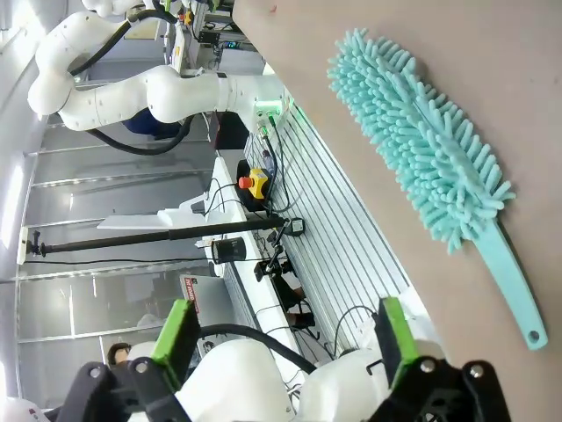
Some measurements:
<question>whether the spot at (486, 207) is farther from the viewer than the spot at (126, 302)</question>
<answer>Nope</answer>
<question>Need the closer of the spot at (315, 396) and the spot at (362, 207) to the camera.</question>
<answer>spot at (315, 396)</answer>
<question>For my depth test, please say which of the spot at (43, 34) and the spot at (269, 181) is the farther object.</question>
<answer>spot at (43, 34)</answer>
<question>Distance of the spot at (354, 273) from the lens in mm? Just the number.</question>
<answer>714</answer>
<question>From the spot at (43, 34), how far is the spot at (362, 207) in mm? Just the number.</question>
<answer>5067</answer>
